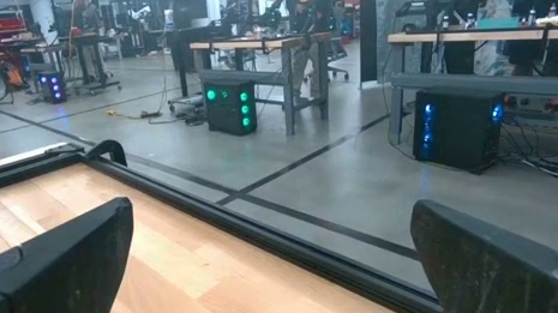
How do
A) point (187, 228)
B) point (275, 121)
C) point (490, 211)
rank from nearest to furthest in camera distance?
point (187, 228) → point (490, 211) → point (275, 121)

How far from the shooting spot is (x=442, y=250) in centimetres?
9.8

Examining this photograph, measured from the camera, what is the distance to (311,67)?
3.68 m

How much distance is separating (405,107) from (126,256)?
3290mm

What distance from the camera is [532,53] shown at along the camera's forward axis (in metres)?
2.75

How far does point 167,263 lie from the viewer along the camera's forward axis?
0.41m

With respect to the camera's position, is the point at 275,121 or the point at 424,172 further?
the point at 275,121

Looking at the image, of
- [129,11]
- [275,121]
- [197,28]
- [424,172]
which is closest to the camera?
[424,172]

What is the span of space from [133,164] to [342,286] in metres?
2.89

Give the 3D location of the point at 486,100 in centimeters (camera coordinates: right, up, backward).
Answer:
(119.3, 32.6, -237.3)

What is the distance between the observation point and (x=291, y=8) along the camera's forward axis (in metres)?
3.34

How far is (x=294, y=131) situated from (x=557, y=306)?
134.79 inches

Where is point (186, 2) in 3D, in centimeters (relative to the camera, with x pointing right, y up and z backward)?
(-87.4, 144.6, -358.9)

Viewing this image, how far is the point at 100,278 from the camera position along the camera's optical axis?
82 mm

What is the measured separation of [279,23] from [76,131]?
2.28 metres

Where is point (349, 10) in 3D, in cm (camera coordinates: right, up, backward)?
(87.5, 184.1, -500.3)

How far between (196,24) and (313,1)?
1.09 meters

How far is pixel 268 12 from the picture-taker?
130.92 inches

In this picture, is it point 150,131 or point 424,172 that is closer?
point 424,172

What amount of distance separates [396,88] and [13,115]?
13.779 feet

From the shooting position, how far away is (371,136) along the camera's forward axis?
327.7cm

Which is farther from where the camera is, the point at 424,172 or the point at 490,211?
the point at 424,172

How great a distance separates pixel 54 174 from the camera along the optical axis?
2.232ft
